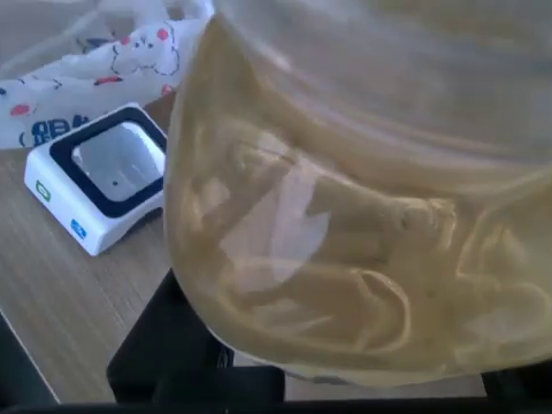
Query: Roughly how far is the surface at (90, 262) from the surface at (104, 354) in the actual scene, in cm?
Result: Close to 7.3 centimetres.
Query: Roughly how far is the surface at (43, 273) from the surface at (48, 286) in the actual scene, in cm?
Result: Close to 1.2 centimetres.
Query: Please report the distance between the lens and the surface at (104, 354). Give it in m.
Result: It's about 0.290 metres away.
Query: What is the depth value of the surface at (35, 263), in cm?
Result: About 29.8 centimetres.
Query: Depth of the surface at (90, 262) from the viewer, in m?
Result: Looks like 0.314 metres.
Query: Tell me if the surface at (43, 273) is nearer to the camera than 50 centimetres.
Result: Yes
